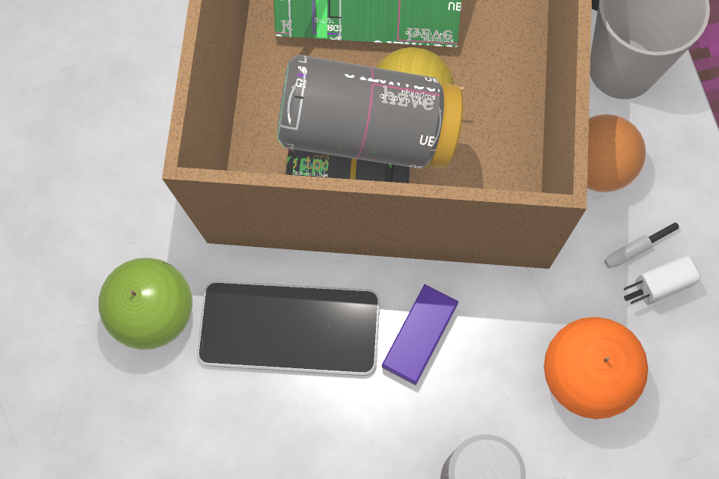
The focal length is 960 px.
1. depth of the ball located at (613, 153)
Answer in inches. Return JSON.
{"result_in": 31.0}
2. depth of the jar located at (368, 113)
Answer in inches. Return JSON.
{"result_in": 27.9}
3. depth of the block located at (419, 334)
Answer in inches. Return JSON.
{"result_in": 31.5}
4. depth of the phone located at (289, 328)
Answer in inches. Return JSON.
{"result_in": 32.0}
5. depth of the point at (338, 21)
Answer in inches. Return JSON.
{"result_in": 33.7}
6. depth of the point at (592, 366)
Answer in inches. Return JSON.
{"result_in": 28.7}
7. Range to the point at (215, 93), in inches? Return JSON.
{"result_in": 31.1}
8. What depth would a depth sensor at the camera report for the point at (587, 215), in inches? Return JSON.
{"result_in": 33.1}
